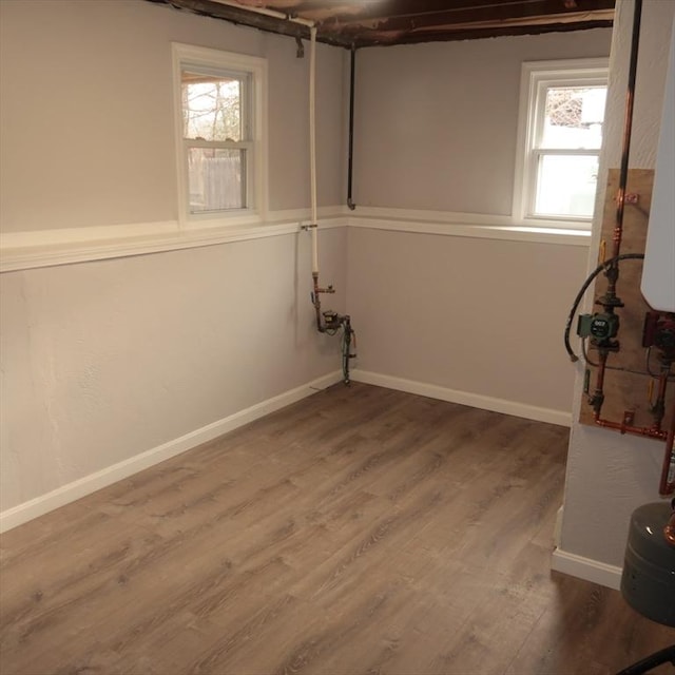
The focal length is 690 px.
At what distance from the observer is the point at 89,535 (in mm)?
3037

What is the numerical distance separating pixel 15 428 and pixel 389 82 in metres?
3.21

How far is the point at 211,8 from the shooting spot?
3.57m

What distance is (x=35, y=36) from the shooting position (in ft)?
9.55

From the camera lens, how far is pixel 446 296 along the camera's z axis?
4648 mm

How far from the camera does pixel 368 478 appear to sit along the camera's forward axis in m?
3.63

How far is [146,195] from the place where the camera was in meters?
3.53

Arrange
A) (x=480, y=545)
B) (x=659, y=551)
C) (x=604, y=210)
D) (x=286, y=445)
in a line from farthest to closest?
(x=286, y=445), (x=480, y=545), (x=604, y=210), (x=659, y=551)

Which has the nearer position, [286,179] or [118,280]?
[118,280]

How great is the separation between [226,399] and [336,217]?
1.56 meters

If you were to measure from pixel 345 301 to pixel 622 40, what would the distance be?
3020 millimetres

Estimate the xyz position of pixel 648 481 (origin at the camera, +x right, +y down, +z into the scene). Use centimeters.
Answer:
(116, 54, 257)

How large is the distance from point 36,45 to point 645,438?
9.57 ft

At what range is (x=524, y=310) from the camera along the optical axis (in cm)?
436

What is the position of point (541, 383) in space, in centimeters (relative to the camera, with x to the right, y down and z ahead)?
(129, 29, 439)

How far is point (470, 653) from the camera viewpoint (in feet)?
7.69

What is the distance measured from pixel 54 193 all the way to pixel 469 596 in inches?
96.6

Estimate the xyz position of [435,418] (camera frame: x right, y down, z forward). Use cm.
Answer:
(63, 52, 447)

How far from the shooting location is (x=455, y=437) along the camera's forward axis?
418 cm

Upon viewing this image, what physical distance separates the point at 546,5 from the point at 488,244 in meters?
1.42

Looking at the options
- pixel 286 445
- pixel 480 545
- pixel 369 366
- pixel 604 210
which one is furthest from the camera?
pixel 369 366

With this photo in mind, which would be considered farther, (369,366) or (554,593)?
(369,366)
